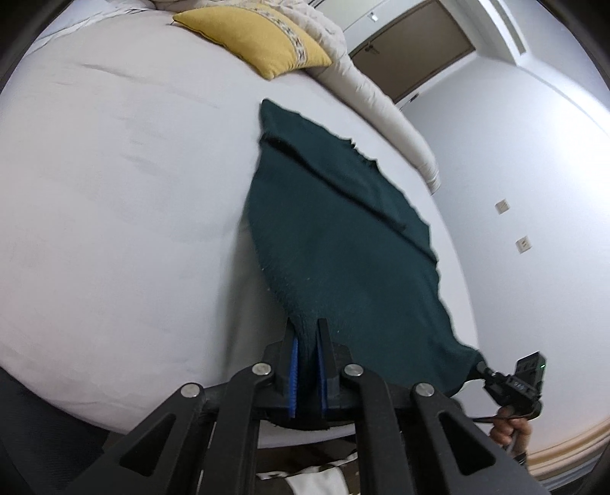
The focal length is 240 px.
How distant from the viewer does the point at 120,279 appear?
0.13 metres

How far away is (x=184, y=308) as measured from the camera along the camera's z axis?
151mm

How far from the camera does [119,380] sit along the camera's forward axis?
0.10 m

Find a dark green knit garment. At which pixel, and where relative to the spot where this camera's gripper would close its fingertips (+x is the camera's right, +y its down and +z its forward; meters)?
(343, 243), offset (0.050, -0.059, 0.167)

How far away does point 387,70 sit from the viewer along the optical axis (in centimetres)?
173.9

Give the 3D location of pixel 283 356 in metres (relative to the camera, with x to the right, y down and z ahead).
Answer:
(-0.008, 0.038, 0.088)

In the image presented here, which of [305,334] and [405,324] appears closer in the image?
[305,334]

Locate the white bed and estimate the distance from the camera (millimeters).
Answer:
[114, 213], 136 millimeters

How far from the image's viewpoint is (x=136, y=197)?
153mm

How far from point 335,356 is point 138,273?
0.14 m

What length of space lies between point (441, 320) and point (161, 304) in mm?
441

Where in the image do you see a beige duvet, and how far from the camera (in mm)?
(381, 102), 730 mm

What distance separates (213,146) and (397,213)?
0.38 m

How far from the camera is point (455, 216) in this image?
4.725 ft

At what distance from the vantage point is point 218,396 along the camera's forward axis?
67mm

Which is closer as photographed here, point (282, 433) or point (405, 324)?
point (282, 433)

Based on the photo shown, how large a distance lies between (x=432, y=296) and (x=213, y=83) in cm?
56.6

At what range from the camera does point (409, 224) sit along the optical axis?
48.7 cm

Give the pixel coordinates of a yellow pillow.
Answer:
(255, 36)

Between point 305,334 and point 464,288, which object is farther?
point 464,288

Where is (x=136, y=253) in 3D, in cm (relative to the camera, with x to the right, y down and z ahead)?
(-12.4, -0.7, 14.0)
